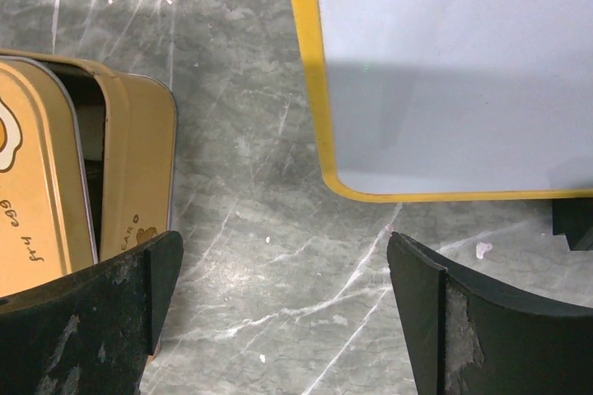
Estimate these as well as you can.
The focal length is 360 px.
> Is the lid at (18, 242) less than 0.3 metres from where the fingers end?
yep
